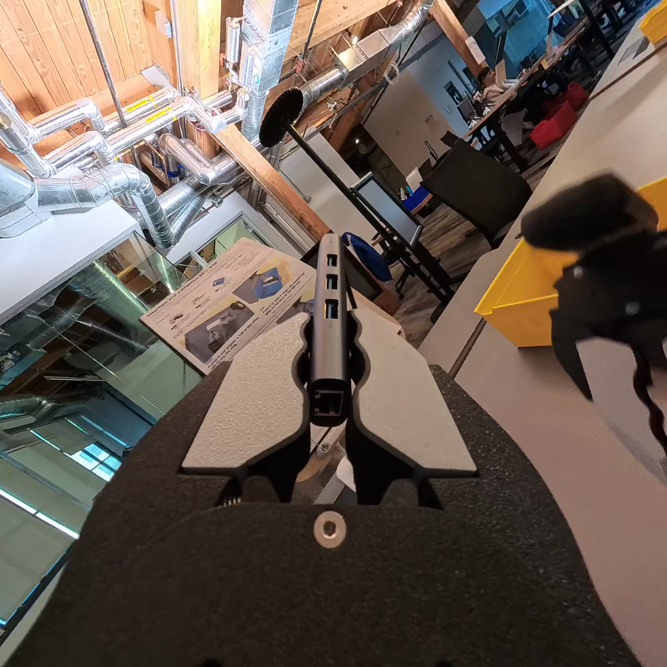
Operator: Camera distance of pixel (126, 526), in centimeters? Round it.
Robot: About 5 cm.
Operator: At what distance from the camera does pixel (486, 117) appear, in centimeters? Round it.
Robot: Looks like 335 cm.
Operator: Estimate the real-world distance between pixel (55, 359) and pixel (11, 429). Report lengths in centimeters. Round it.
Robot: ~162 cm
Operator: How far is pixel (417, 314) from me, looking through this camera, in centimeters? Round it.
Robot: 284 cm or so.
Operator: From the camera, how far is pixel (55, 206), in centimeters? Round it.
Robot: 210 cm or so.
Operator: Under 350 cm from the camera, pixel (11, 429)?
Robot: no
